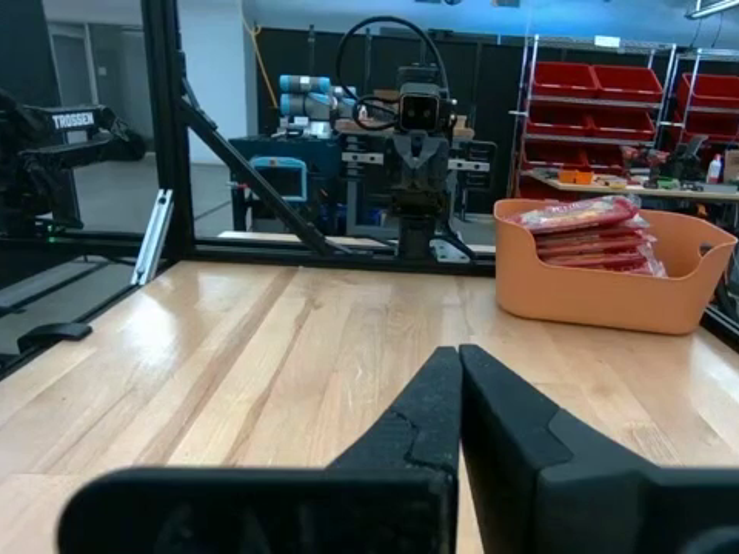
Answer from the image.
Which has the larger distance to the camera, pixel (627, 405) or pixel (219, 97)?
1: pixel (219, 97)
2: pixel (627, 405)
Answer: 1
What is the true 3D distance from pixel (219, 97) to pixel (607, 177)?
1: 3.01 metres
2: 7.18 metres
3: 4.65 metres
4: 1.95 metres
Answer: 1
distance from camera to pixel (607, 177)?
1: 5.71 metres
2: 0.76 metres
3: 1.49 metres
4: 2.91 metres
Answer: 4
